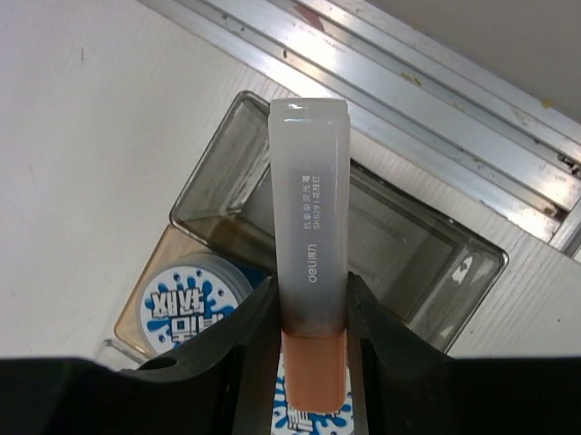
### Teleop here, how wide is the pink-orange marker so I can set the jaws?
about 22 millimetres

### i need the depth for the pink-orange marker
about 111 millimetres

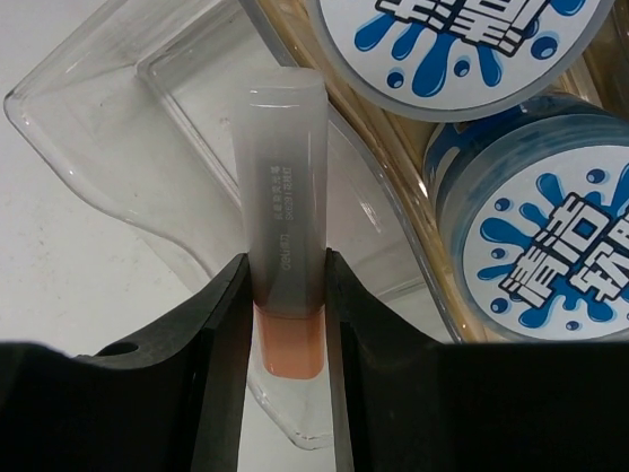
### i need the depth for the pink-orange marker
about 101 millimetres

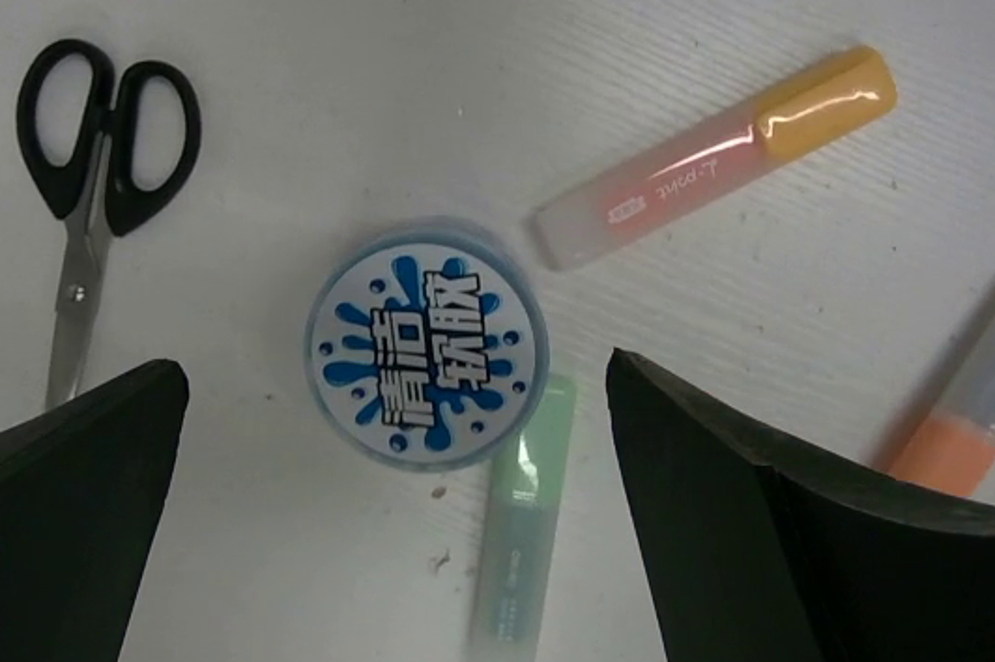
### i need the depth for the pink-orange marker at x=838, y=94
about 226 millimetres

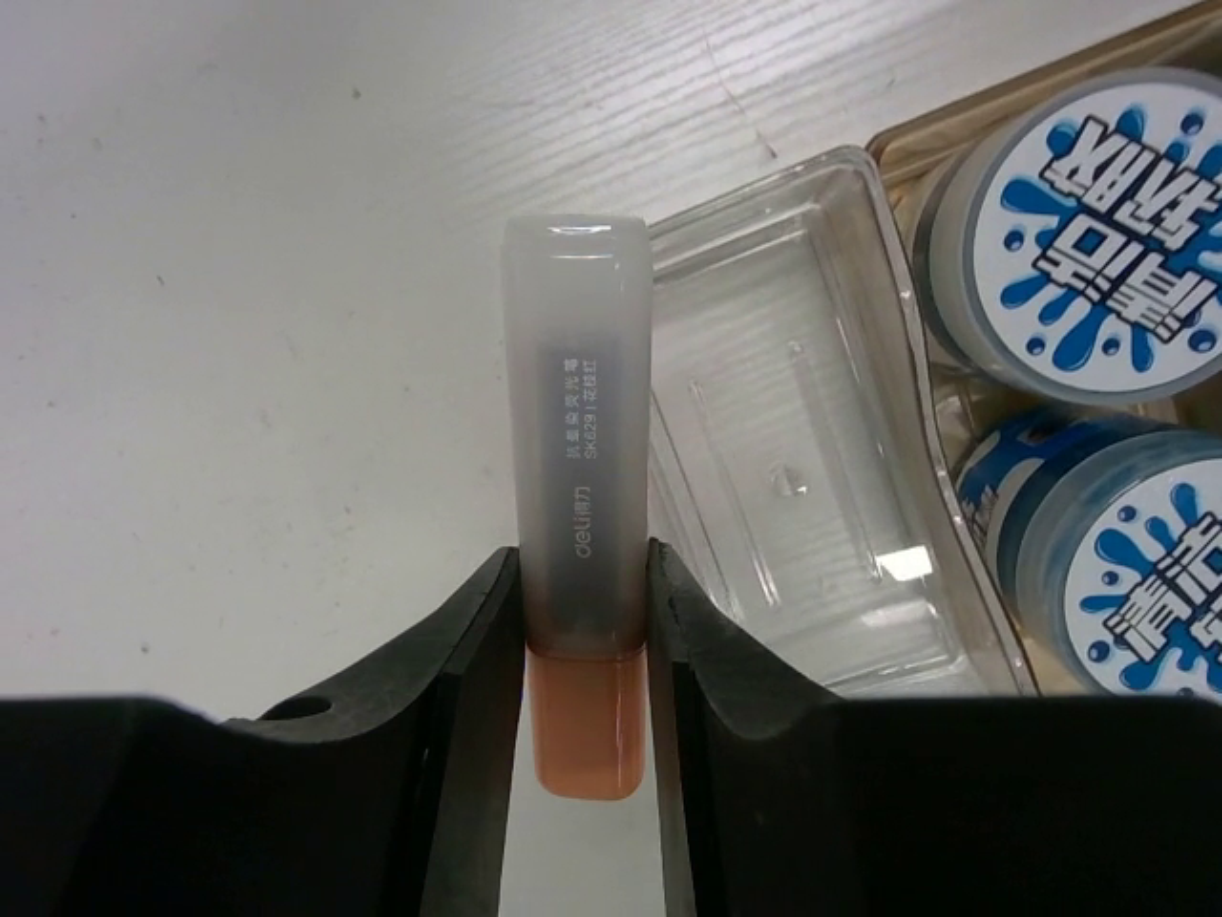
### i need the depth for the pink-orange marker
about 117 millimetres

